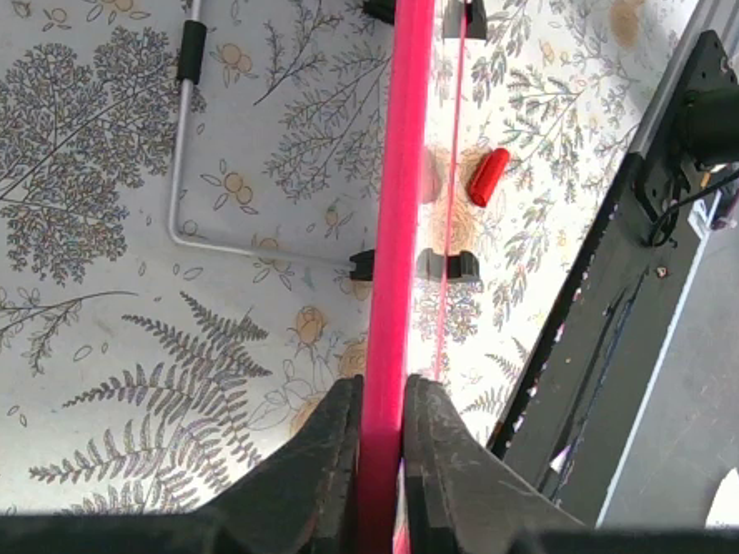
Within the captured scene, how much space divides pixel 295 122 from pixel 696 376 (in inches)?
17.61

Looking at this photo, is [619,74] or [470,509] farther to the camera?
[619,74]

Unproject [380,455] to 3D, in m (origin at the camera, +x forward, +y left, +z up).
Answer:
(0.111, -0.002, -0.028)

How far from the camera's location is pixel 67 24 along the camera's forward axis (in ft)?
0.99

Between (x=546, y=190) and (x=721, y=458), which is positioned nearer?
(x=546, y=190)

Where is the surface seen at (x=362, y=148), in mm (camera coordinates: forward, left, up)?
(394, 4, 69)

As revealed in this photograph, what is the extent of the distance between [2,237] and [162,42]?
11.1cm

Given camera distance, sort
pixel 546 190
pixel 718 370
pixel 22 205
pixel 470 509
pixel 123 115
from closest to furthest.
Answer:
pixel 470 509 → pixel 22 205 → pixel 123 115 → pixel 546 190 → pixel 718 370

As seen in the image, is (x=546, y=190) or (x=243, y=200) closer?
(x=243, y=200)

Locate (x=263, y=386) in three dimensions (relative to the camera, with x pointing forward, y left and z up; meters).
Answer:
(0.352, 0.052, -0.054)

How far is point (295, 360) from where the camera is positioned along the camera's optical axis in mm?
364

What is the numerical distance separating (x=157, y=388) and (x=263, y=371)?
0.05m

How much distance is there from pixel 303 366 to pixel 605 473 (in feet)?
0.94

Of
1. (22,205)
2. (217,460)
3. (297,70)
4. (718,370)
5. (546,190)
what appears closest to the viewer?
(22,205)

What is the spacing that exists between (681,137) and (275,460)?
584 mm

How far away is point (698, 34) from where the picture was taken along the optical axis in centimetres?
63.9

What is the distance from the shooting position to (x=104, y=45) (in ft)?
1.01

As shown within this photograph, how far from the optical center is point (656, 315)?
0.58 m

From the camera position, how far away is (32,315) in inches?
11.35

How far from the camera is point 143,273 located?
317 mm

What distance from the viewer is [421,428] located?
0.359 ft

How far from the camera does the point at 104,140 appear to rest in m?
0.31

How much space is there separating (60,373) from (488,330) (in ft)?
0.85
